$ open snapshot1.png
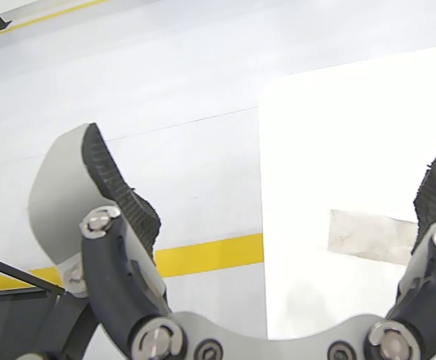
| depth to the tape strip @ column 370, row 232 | 32.1 centimetres |
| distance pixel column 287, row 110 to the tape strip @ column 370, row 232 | 20.6 centimetres |
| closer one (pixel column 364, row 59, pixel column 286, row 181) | pixel column 286, row 181 |
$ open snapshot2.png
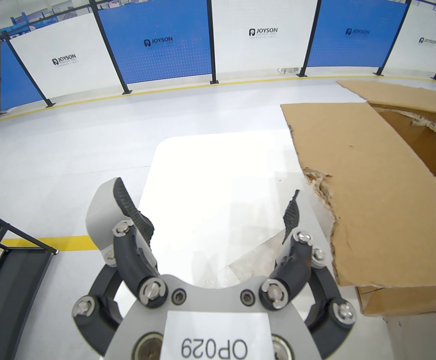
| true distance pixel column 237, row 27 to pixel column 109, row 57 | 185.3 centimetres |
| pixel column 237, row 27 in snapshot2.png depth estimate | 207.0 centimetres |
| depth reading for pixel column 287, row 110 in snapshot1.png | 44.3 centimetres |
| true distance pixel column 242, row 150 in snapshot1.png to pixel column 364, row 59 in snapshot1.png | 75.7 centimetres |
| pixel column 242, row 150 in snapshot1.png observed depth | 136.6 centimetres |
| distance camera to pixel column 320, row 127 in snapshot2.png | 19.6 centimetres |
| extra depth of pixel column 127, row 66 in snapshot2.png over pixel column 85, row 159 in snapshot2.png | 75.1 centimetres |
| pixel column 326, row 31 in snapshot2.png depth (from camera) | 210.6 centimetres |
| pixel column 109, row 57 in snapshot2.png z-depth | 222.7 centimetres |
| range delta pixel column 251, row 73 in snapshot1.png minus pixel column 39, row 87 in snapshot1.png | -58.6 centimetres |
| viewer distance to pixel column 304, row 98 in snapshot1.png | 44.3 centimetres |
